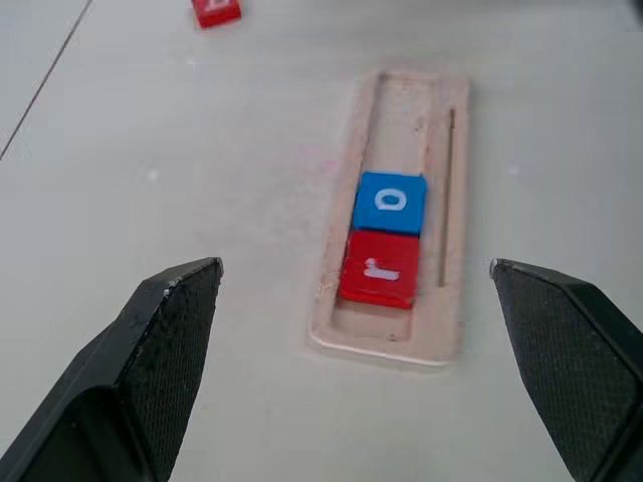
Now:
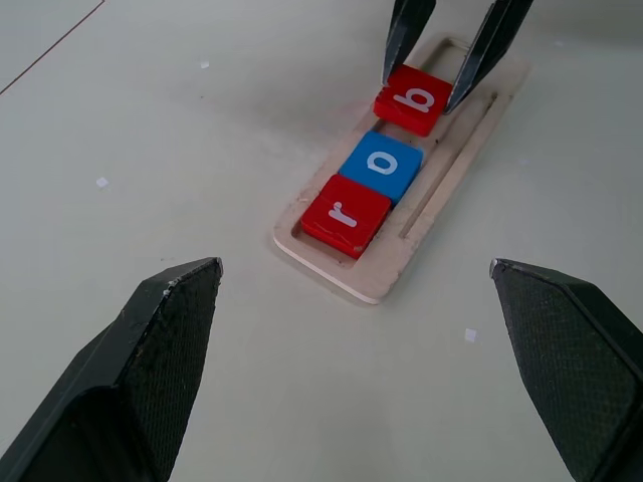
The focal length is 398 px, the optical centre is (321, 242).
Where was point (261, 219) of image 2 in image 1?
[291, 321]
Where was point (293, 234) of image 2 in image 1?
[334, 324]
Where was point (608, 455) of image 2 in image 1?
on the gripper
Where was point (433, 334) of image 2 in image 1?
[517, 372]
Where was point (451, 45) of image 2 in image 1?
[390, 78]
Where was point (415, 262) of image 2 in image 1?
[463, 305]
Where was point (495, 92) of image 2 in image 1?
[451, 110]
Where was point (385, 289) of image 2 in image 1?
[452, 346]
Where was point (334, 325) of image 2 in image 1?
[419, 406]
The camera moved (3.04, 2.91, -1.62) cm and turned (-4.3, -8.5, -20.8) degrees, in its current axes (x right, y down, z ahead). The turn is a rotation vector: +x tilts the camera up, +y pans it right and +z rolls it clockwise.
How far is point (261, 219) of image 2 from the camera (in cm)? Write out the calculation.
In image 1: (291, 321)
Lens distortion: small
Corrected for the turn = (291, 321) rotated by (4.3, 8.5, 20.8) degrees = (329, 286)
Parallax in x = 329 − 261 = 68 px
Pixels from centre = 329 − 321 = 8 px
Depth = (focal length × move right − pixels from centre × move ahead) ÷ parallax = (398 × 3.04 − 8 × (-1.62)) ÷ 68 = (1209.92 − (-12.96)) ÷ 68 = 1222.88 ÷ 68 = 18.0 cm
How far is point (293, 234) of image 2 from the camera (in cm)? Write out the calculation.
In image 1: (334, 324)
Lens distortion: small
Corrected for the turn = (334, 324) rotated by (4.3, 8.5, 20.8) degrees = (367, 304)
Parallax in x = 367 − 293 = 74 px
Pixels from centre = 367 − 321 = 46 px
Depth = (focal length × move right − pixels from centre × move ahead) ÷ parallax = (398 × 3.04 − 46 × (-1.62)) ÷ 74 = (1209.92 − (-74.52)) ÷ 74 = 1284.44 ÷ 74 = 17.4 cm
